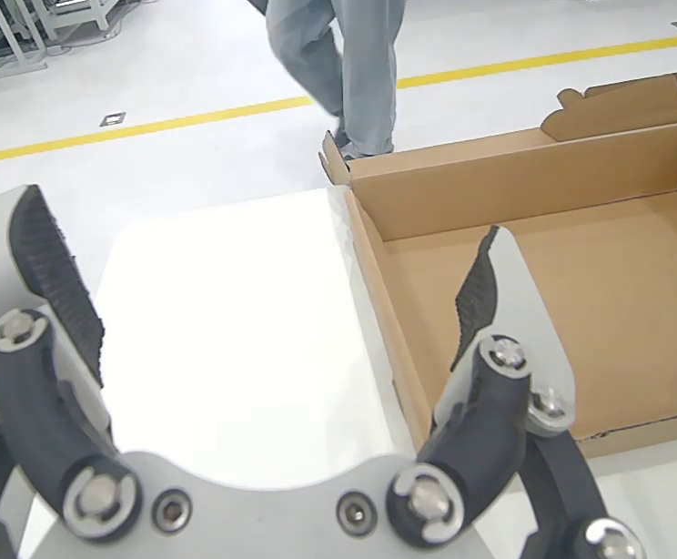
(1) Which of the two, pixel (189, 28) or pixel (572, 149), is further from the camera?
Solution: pixel (189, 28)
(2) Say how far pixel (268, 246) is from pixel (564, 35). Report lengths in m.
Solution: roughly 2.43 meters
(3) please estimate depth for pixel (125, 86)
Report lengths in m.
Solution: roughly 2.25 meters
